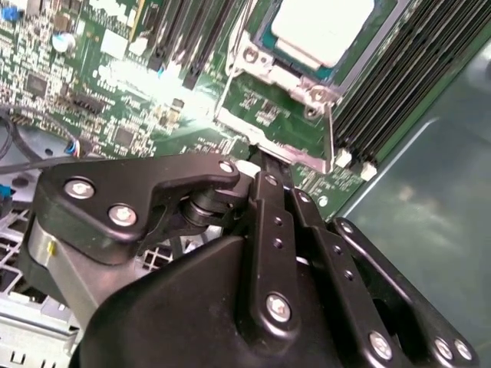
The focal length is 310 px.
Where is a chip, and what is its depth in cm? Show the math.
Pixel: (36, 84)
Endpoints: (26, 82), (46, 89)
Span in the image = √((46 − 26)² + (89 − 82)²) = 21 px
Physical span ≈ 1.2 cm
Depth = focal length × physical span ÷ span in the image = 310 × 1.2 ÷ 21 = 17.7 cm
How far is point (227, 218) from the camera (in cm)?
11.8
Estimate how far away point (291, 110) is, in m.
0.19
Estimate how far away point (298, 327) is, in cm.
6.4
